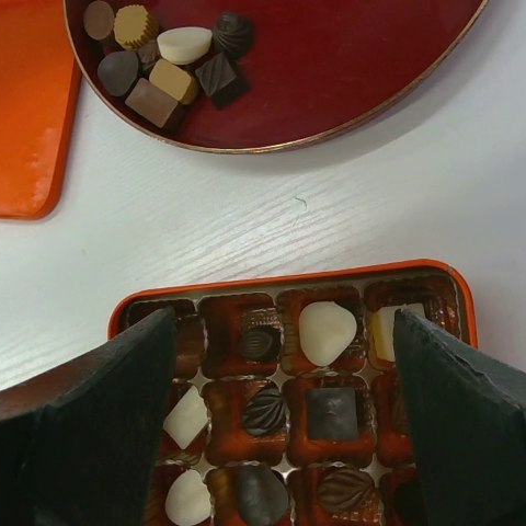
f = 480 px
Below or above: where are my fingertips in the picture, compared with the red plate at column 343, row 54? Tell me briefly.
The fingertips appear below the red plate at column 343, row 54 in the picture.

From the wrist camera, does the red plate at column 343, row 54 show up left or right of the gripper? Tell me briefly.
The red plate at column 343, row 54 is positioned to the gripper's right.

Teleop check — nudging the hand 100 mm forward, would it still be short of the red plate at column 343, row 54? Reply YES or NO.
YES.

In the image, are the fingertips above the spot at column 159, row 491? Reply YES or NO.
YES.

